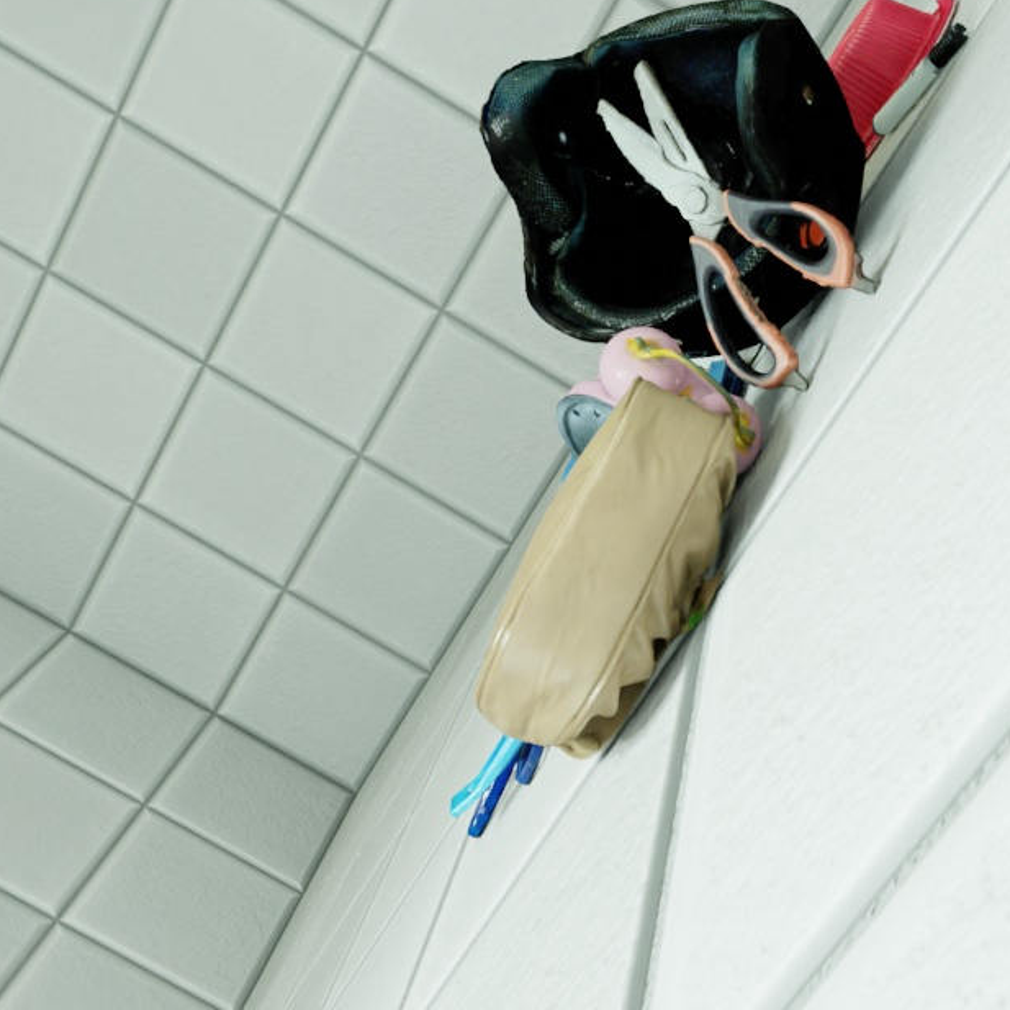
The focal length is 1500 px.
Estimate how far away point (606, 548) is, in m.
0.758
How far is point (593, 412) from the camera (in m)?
1.106
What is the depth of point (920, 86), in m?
1.111
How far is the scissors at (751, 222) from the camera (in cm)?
88.3
